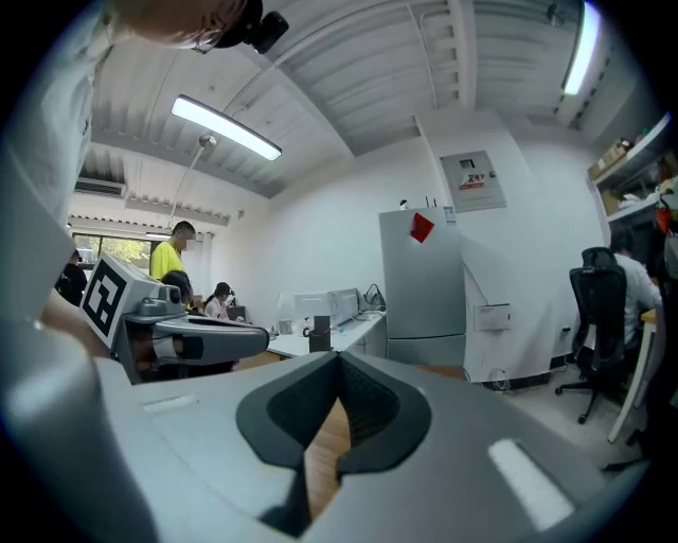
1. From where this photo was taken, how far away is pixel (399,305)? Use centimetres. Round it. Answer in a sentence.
Looking through the camera, pixel (399,305) is about 96 centimetres away.
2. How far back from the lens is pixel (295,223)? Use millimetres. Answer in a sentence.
The z-distance from the camera to pixel (295,223) is 2300 millimetres.
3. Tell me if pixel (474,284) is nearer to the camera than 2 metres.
yes
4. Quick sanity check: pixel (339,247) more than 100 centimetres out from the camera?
yes
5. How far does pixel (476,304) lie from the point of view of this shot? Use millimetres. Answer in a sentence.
Pixel (476,304) appears at a camera distance of 1034 millimetres.
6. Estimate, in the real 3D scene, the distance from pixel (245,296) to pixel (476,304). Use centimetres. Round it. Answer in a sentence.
Pixel (476,304) lies at a distance from pixel (245,296) of about 354 centimetres.
